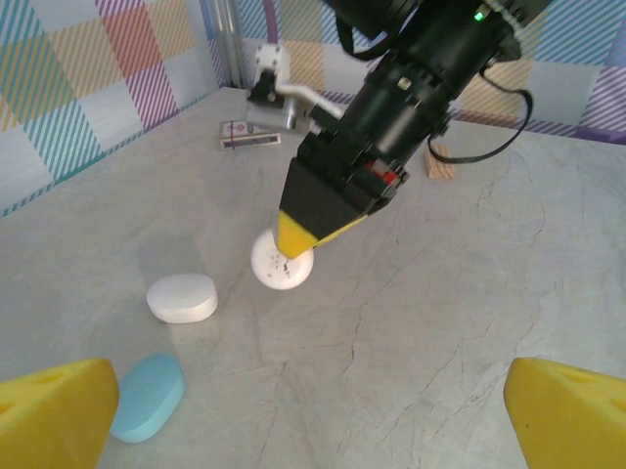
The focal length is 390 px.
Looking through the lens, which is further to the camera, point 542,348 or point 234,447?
point 542,348

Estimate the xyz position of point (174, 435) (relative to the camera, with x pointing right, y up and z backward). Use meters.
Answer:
(-0.092, -0.139, -0.264)

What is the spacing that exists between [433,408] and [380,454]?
0.05 m

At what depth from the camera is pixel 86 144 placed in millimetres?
585

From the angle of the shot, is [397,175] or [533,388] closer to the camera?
[533,388]

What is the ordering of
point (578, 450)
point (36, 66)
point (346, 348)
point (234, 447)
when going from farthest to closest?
1. point (36, 66)
2. point (346, 348)
3. point (234, 447)
4. point (578, 450)

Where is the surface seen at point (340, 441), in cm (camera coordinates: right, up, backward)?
(2.2, -13.7, -25.5)

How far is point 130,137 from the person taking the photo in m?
0.65

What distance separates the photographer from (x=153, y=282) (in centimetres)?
37.6

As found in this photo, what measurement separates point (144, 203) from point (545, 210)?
0.47m

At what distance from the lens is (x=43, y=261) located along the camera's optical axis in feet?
1.35

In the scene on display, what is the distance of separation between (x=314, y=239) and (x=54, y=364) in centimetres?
24.3

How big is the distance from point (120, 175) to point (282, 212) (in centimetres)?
37.4

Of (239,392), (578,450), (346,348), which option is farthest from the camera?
(346,348)

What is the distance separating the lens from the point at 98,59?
1.867ft

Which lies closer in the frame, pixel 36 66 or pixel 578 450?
pixel 578 450

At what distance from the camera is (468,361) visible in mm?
292

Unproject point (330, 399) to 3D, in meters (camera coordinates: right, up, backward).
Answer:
(0.016, -0.118, -0.277)

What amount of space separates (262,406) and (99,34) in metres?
0.58

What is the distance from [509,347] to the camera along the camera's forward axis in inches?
11.74

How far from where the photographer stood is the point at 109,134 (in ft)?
2.02

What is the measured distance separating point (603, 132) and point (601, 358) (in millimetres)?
448

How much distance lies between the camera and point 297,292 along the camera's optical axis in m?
0.35
